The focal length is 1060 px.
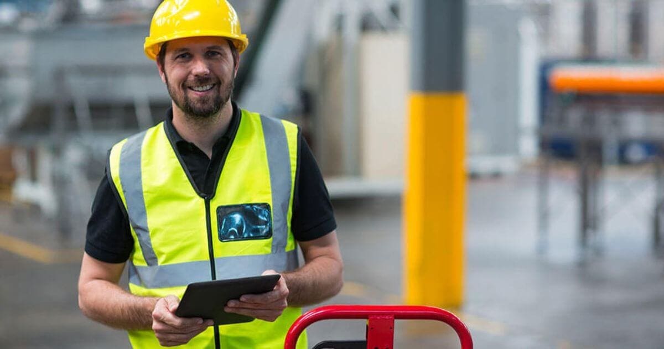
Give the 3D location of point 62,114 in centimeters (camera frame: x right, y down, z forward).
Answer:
(-344, -76, 1355)

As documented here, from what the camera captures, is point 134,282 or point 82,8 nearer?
point 134,282

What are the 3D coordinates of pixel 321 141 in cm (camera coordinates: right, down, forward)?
(-17, -52, 1656)

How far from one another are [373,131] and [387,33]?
164cm

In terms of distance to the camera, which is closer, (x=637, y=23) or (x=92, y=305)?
(x=92, y=305)

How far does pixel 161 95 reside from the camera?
14.8 m

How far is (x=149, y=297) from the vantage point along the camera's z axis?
3207mm

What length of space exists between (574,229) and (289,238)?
11.3 metres

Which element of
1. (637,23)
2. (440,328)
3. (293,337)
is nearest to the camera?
(293,337)

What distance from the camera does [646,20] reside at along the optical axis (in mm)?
24203

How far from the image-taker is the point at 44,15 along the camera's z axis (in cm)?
1952

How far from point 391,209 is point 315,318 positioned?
1370cm

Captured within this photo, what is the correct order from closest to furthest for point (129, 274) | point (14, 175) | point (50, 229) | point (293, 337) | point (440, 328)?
point (293, 337) < point (129, 274) < point (440, 328) < point (50, 229) < point (14, 175)

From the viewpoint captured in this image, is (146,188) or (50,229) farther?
(50,229)

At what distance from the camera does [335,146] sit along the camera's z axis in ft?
54.4

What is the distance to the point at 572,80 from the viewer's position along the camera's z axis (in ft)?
44.7

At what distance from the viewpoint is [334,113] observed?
54.3 feet

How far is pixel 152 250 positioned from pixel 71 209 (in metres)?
13.4

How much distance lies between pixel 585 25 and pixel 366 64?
10366mm

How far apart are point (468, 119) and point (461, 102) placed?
10.3 m

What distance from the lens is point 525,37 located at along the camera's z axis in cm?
2084

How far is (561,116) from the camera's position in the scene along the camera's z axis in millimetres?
13383

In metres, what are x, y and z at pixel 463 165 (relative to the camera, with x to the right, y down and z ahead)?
(1.17, -0.08, 9.40)
